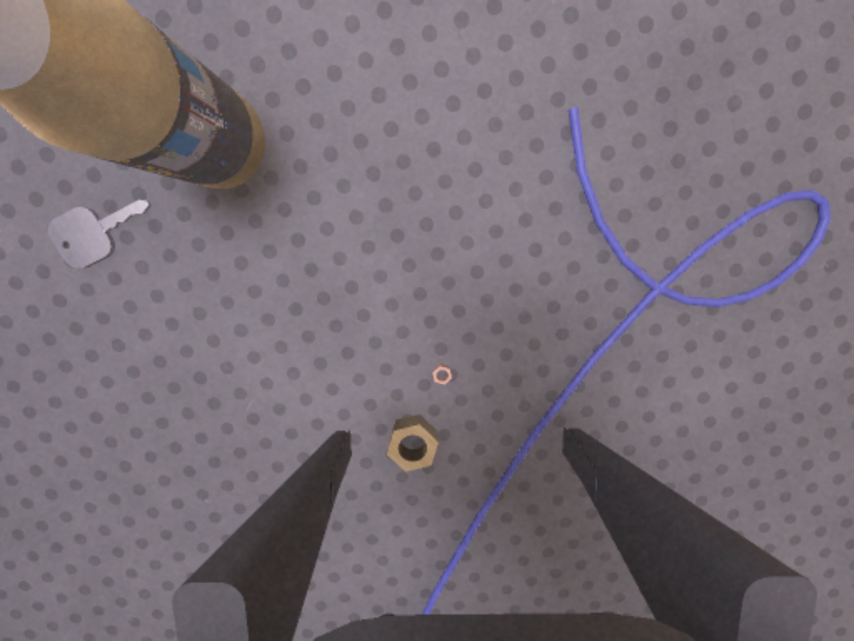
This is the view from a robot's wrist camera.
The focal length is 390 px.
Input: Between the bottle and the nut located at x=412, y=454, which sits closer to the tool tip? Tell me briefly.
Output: Closest is the nut.
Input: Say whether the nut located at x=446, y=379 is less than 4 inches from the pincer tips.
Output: yes
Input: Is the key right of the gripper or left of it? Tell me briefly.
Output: Going by the photo, left.
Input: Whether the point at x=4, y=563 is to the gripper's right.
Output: no
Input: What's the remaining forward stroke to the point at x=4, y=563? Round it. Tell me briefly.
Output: Around 3 inches forward.
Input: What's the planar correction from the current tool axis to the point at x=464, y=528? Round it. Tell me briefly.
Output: Shift it 0 inches right and 4 inches down.
